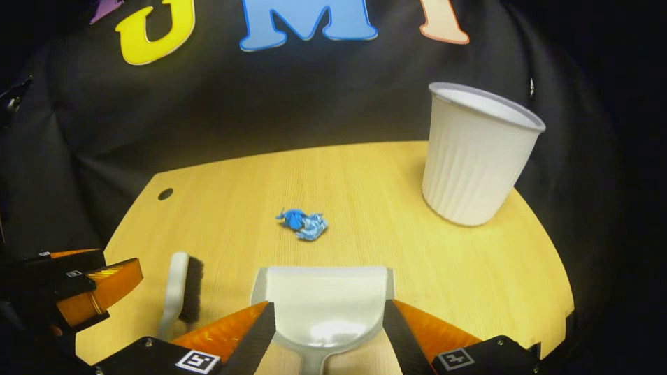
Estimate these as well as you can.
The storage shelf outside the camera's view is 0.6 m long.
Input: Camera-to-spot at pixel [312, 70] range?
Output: 415 millimeters
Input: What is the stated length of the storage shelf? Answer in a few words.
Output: 0.6 m
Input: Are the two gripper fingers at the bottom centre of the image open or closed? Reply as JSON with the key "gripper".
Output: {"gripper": "open"}
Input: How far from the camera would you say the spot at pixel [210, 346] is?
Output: 66 millimeters
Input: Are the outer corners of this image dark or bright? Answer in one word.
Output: Dark
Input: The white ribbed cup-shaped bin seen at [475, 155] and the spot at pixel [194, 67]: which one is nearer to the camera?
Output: the white ribbed cup-shaped bin seen at [475, 155]
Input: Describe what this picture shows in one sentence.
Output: A gripper with orange fingers faces a light wooden table holding a dustpan, a brush, a crumpled blue item and a white ribbed bin, with black fabric and colourful letters behind.
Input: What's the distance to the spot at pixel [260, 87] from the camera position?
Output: 421 millimeters
